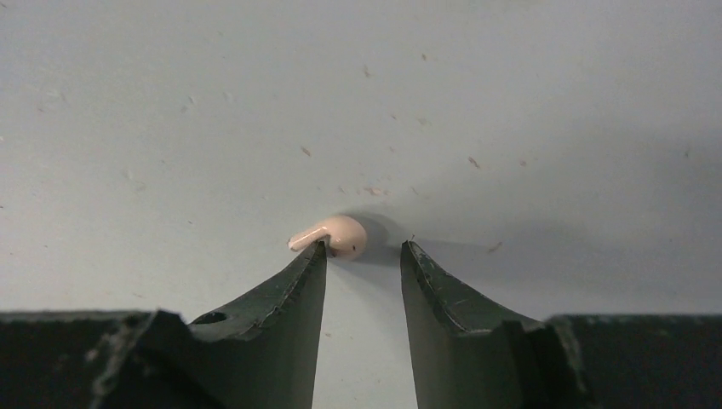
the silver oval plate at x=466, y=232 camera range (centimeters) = no silver oval plate visible
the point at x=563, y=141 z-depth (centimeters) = 13.1
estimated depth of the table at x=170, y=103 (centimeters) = 13.1
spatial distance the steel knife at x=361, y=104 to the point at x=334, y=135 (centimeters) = can't see any steel knife
